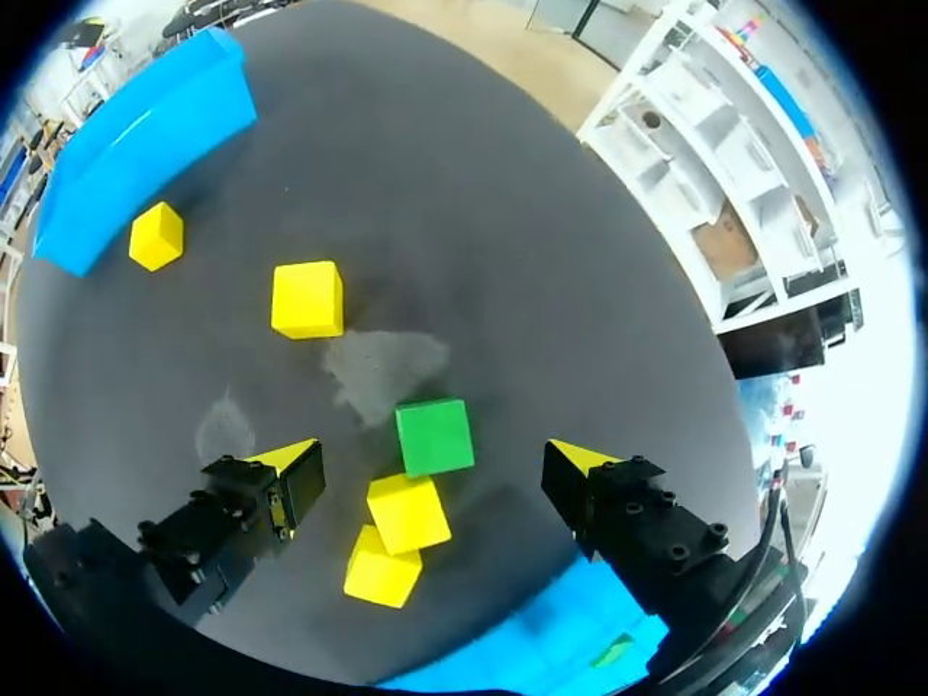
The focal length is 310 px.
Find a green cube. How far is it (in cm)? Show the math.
Location: (432, 428)
Opposite edges: (400, 443), (468, 431)
Apparent span = sqrt((468 - 400)^2 + (443 - 431)^2) = 69 px
Actual span ≈ 2.8 cm
Distance = focal length * actual span / apparent span = 310 * 2.8 / 69 = 12.6 cm
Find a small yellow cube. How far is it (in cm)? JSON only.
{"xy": [403, 503], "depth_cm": 11.1}
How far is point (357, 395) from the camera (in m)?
0.145
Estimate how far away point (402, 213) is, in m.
0.166
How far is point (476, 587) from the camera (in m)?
0.133
